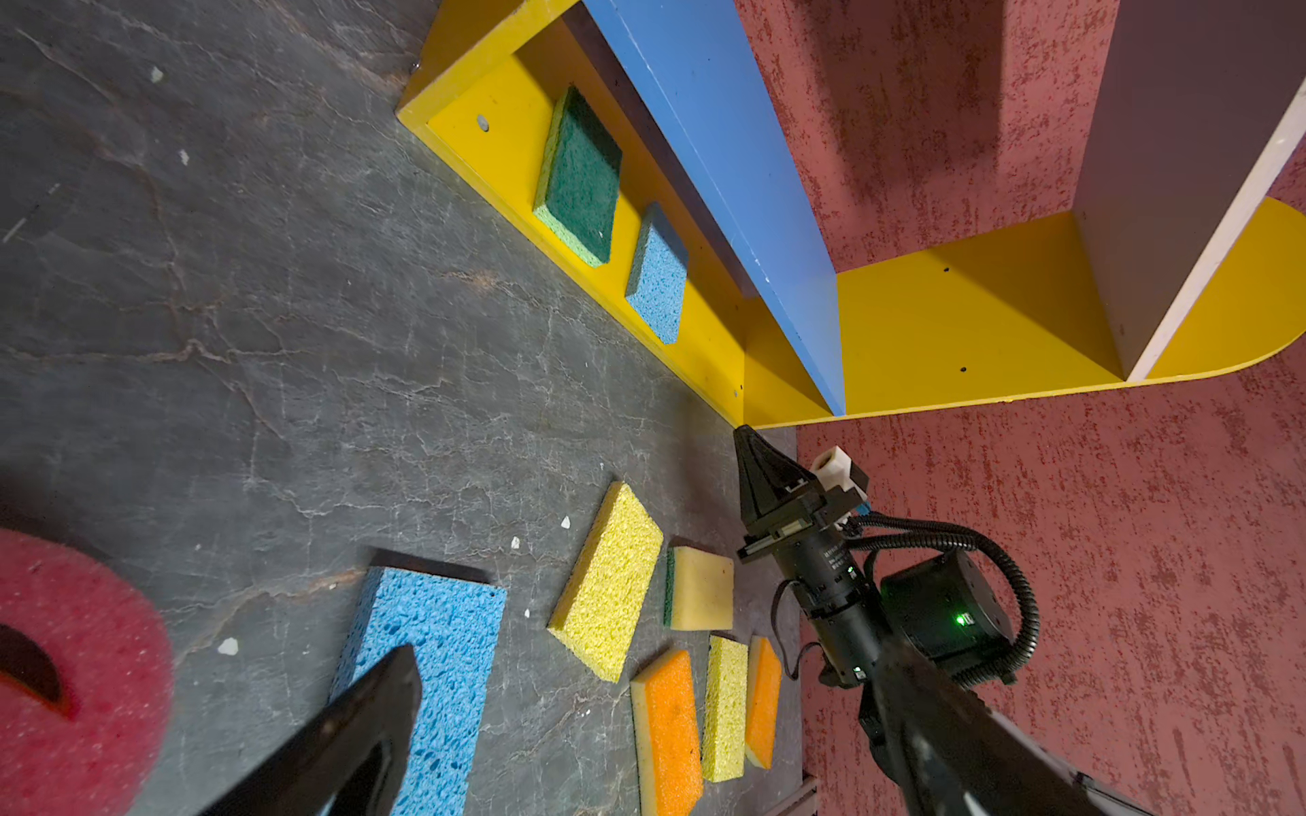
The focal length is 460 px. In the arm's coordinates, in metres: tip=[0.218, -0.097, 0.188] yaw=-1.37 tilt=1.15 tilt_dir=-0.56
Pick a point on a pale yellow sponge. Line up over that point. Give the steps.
Pale yellow sponge: pixel (596, 613)
Where the gripper would land: (269, 603)
Gap right in the picture ≈ 0.194 m
Gap up in the picture ≈ -0.026 m
Picture right, in the arm's axes = (cos(yaw), sin(yaw)) = (cos(-1.37), sin(-1.37)) = (0.199, -0.980)
Picture up, in the arm's axes = (-sin(yaw), cos(yaw)) = (0.980, 0.199)
Move = gap right · picture right + gap up · picture up = 0.194 · (0.199, -0.980) + (-0.026) · (0.980, 0.199) = (0.013, -0.195) m
Goal = tip + move = (0.218, -0.097) + (0.013, -0.195) = (0.231, -0.292) m
Length of the move = √(0.013² + (-0.195)²) = 0.195 m
Lined up to begin with (within 0.02 m)? 0.195 ≥ 0.02, so no
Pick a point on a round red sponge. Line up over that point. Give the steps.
Round red sponge: pixel (111, 624)
Where the gripper would land: (269, 603)
Gap right in the picture ≈ -0.050 m
Gap up in the picture ≈ 0.003 m
Picture right, in the arm's axes = (cos(yaw), sin(yaw)) = (cos(-1.37), sin(-1.37)) = (0.199, -0.980)
Picture up, in the arm's axes = (-sin(yaw), cos(yaw)) = (0.980, 0.199)
Move = gap right · picture right + gap up · picture up = -0.050 · (0.199, -0.980) + 0.003 · (0.980, 0.199) = (-0.007, 0.050) m
Goal = tip + move = (0.218, -0.097) + (-0.007, 0.050) = (0.211, -0.047) m
Length of the move = √((-0.007)² + 0.050²) = 0.050 m
Lined up to begin with (within 0.02 m)? 0.050 ≥ 0.02, so no
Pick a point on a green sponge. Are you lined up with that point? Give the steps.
Green sponge: pixel (582, 154)
Where the gripper would land: (269, 603)
Gap right in the picture ≈ 0.142 m
Gap up in the picture ≈ 0.296 m
Picture right, in the arm's axes = (cos(yaw), sin(yaw)) = (cos(-1.37), sin(-1.37)) = (0.199, -0.980)
Picture up, in the arm's axes = (-sin(yaw), cos(yaw)) = (0.980, 0.199)
Move = gap right · picture right + gap up · picture up = 0.142 · (0.199, -0.980) + 0.296 · (0.980, 0.199) = (0.318, -0.080) m
Goal = tip + move = (0.218, -0.097) + (0.318, -0.080) = (0.536, -0.177) m
Length of the move = √(0.318² + (-0.080)²) = 0.328 m
Lined up (within 0.02 m)? 0.328 ≥ 0.02, so no
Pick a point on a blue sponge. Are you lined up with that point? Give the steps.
Blue sponge: pixel (655, 290)
Where the gripper would land: (269, 603)
Gap right in the picture ≈ 0.258 m
Gap up in the picture ≈ 0.237 m
Picture right, in the arm's axes = (cos(yaw), sin(yaw)) = (cos(-1.37), sin(-1.37)) = (0.199, -0.980)
Picture up, in the arm's axes = (-sin(yaw), cos(yaw)) = (0.980, 0.199)
Move = gap right · picture right + gap up · picture up = 0.258 · (0.199, -0.980) + 0.237 · (0.980, 0.199) = (0.284, -0.206) m
Goal = tip + move = (0.218, -0.097) + (0.284, -0.206) = (0.502, -0.303) m
Length of the move = √(0.284² + (-0.206)²) = 0.351 m
Lined up (within 0.02 m)? 0.351 ≥ 0.02, so no
